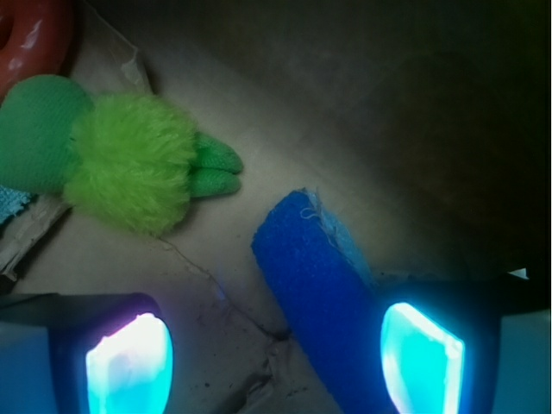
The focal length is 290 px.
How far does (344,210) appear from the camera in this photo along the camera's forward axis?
0.10 m

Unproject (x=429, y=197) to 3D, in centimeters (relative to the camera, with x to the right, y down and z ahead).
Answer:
(5.6, -0.5, 9.4)

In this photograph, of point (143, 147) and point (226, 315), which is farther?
point (226, 315)

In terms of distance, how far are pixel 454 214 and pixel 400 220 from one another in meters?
0.02

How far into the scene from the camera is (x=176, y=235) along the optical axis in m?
0.10

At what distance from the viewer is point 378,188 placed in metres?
0.10

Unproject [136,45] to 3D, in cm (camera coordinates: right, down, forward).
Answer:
(-4.6, -6.1, 10.0)

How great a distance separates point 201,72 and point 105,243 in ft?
0.24

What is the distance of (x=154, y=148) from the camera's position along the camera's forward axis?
0.07 meters

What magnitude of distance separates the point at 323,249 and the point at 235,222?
0.03 meters

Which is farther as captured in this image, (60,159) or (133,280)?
(133,280)

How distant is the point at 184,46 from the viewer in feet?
0.32

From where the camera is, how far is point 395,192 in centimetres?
9.5

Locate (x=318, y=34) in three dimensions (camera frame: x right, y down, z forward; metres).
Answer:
(0.019, -0.059, 0.093)

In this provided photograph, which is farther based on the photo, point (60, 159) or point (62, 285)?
point (62, 285)

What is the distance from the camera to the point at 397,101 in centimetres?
9.3

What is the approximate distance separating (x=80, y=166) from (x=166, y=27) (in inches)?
2.38

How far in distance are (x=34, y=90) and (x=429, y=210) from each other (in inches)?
5.05

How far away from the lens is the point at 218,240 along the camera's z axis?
0.10 metres

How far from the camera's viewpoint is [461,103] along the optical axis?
0.294ft

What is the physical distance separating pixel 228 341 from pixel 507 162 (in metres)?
0.11
